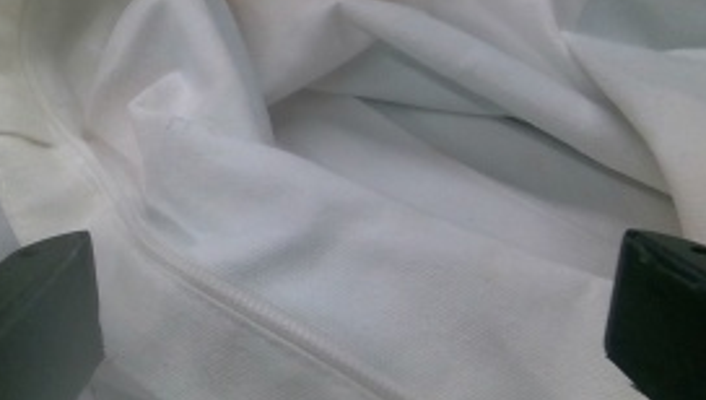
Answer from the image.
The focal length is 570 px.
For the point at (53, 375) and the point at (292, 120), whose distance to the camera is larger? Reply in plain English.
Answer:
Comparing the point at (53, 375) with the point at (292, 120), the object at greater depth is the point at (292, 120).
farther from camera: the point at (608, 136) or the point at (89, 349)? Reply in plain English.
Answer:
As for the point at (608, 136) and the point at (89, 349), the farther away is the point at (608, 136).
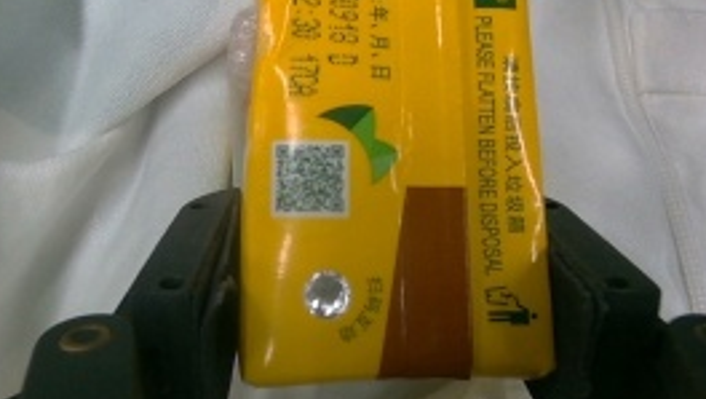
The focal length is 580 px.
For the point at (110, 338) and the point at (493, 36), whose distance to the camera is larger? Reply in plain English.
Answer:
Comparing the point at (110, 338) with the point at (493, 36), the object at greater depth is the point at (493, 36).
